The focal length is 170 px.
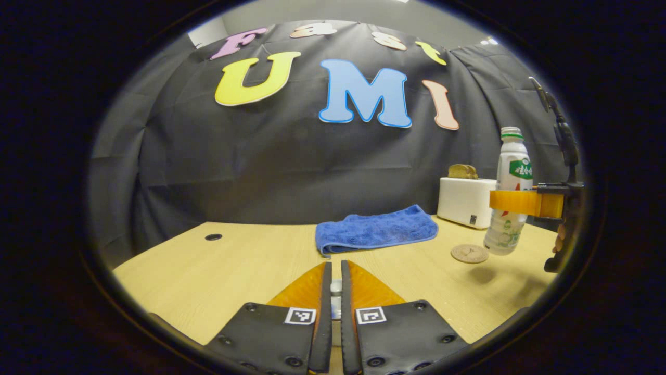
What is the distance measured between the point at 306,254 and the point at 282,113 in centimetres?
49.0

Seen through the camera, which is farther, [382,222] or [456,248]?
[382,222]

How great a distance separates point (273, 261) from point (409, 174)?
536 millimetres

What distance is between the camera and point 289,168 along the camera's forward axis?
532 millimetres

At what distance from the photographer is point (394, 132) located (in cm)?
54.0

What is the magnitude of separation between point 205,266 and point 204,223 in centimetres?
40.6

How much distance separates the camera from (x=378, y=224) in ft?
1.522

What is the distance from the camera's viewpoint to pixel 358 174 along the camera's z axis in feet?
1.833

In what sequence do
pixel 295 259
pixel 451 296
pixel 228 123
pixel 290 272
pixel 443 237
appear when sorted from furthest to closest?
pixel 228 123 > pixel 443 237 > pixel 295 259 > pixel 290 272 > pixel 451 296

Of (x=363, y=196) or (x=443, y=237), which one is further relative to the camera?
(x=363, y=196)

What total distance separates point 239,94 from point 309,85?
0.271 meters

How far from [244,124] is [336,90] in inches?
13.63

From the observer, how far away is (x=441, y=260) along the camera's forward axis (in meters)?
0.282

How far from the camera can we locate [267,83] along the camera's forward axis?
0.457 m

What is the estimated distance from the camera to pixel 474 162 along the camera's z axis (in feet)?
1.966

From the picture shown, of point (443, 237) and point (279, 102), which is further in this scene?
point (279, 102)

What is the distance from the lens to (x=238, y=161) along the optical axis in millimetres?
506

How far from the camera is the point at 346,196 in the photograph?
1.882 ft

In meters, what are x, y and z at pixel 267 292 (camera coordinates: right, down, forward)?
(-0.113, 0.189, 0.210)

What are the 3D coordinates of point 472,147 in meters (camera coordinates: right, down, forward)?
(0.660, -0.239, 0.587)

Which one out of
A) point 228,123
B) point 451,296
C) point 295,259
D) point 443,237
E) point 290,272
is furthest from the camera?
point 228,123

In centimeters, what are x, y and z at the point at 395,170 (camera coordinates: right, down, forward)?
(20.8, -8.2, 56.8)

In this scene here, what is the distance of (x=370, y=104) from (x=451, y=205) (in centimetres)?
50.0
